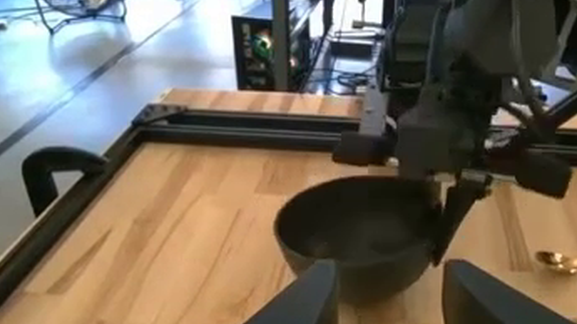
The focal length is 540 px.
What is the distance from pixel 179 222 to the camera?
0.610m

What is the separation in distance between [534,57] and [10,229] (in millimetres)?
2177

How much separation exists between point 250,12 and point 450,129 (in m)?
2.439

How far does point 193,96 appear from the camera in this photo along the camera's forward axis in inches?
34.91

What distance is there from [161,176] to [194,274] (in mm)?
201

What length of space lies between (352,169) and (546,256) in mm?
261

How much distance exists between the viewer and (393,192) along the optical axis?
1.611 feet

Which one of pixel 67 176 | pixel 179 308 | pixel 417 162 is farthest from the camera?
pixel 67 176

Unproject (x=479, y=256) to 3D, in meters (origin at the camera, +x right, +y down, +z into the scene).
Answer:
(0.194, 0.096, 0.530)

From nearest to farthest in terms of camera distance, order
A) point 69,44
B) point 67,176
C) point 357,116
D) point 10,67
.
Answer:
1. point 67,176
2. point 357,116
3. point 10,67
4. point 69,44

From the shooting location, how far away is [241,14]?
2.693 metres

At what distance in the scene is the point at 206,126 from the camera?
79.0cm

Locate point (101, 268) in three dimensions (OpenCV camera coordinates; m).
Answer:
(-0.184, 0.106, 0.552)

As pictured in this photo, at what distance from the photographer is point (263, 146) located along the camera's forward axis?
0.749 m

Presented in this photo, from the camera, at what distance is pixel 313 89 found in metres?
2.699

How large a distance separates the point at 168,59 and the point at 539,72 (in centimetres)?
349.7

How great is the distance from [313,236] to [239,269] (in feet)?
0.299

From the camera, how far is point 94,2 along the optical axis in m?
4.383

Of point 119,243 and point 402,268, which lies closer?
point 402,268

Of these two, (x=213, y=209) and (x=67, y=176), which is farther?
(x=67, y=176)

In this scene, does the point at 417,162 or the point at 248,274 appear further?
the point at 248,274

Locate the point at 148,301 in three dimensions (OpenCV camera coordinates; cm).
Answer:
(-12.7, 12.9, 50.5)

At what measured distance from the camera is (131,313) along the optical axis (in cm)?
49.3
